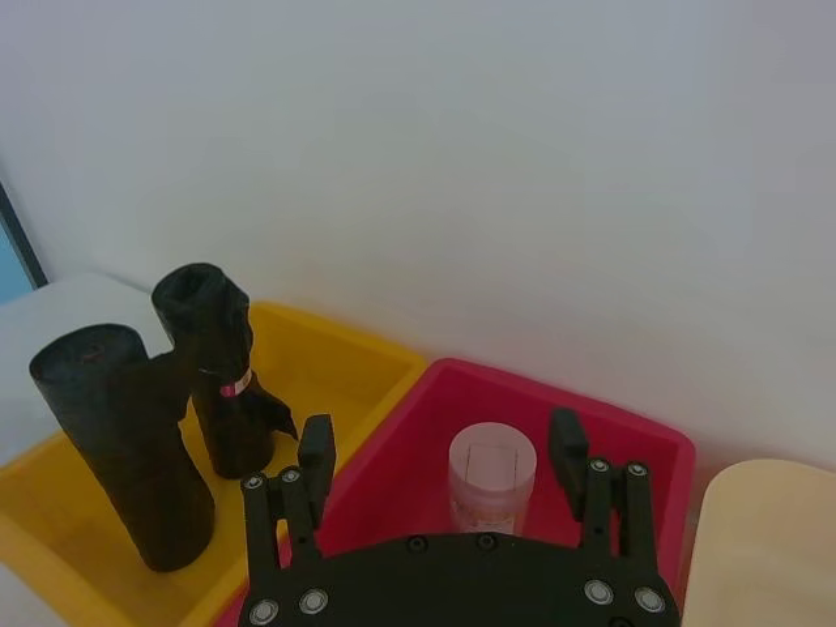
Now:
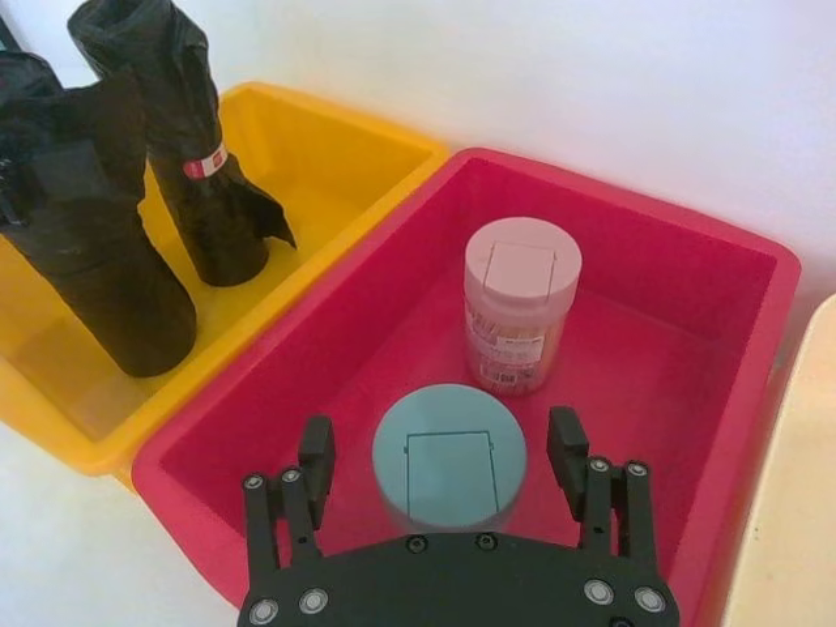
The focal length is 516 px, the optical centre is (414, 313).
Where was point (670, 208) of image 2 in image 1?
[598, 405]
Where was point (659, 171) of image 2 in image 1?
[586, 378]
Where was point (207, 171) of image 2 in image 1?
[237, 390]
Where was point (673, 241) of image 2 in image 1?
[604, 431]
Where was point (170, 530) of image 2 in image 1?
out of view
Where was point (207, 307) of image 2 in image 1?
[220, 498]
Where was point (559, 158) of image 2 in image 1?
[512, 366]
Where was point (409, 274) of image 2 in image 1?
[400, 466]
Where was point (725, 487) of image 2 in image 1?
out of view
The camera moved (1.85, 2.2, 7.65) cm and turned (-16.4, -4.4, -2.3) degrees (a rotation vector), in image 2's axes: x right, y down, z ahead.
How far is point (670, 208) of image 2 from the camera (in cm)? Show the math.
Same point in image 1: (598, 405)
Lens distortion: small
Without the rotation = (598, 405) rotated by (16.4, 4.4, 2.3) degrees = (641, 265)
Shift in y = 265 - 208 = 57 px
Pixels from centre = 265 - 313 = -48 px
Depth = (focal length * move down - pixels from centre * move ahead) / shift = (516 * 2.2 - (-48) * 7.65) / 57 = (1135.2 - (-367.2)) / 57 = 1502.4 / 57 = 26.4 cm
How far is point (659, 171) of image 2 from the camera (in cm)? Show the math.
Same point in image 1: (586, 378)
Lens distortion: small
Without the rotation = (586, 378) rotated by (16.4, 4.4, 2.3) degrees = (632, 237)
Shift in y = 237 - 171 = 66 px
Pixels from centre = 237 - 313 = -76 px
Depth = (focal length * move down - pixels from centre * move ahead) / shift = (516 * 2.2 - (-76) * 7.65) / 66 = (1135.2 - (-581.4)) / 66 = 1716.6 / 66 = 26.0 cm
